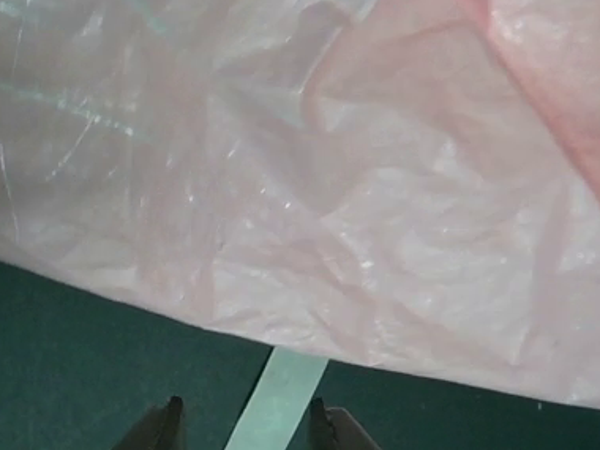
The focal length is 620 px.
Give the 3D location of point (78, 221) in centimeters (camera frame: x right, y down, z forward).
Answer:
(-5.5, -0.1, 14.8)

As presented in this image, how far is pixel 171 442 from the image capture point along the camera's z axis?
7.9 cm

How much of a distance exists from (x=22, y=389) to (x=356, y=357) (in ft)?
0.353

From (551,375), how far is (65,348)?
0.191m

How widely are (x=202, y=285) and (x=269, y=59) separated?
6.6cm

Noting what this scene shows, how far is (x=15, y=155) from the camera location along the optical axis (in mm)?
136

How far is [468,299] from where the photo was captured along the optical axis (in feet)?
0.744

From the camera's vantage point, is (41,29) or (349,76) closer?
(41,29)

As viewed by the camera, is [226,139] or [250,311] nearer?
[226,139]

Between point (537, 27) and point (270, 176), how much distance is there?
0.102 meters

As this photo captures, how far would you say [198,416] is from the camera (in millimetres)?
207

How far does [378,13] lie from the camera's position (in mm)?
170

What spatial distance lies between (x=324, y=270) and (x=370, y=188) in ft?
0.097

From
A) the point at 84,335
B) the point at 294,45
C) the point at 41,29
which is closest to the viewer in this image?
the point at 41,29

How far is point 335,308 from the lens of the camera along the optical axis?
20.4cm

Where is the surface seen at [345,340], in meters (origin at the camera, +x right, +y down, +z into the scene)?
(0.015, 0.038, 0.209)

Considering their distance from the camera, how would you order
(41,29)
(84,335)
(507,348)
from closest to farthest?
(41,29), (84,335), (507,348)

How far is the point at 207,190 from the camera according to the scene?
0.552 feet

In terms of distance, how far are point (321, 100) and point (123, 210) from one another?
0.063 meters

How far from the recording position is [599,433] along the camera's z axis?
32.8cm

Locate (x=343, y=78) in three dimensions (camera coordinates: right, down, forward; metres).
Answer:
(0.012, -0.041, 0.174)

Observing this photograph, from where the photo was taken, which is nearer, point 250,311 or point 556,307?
point 250,311

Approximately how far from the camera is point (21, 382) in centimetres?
17.5
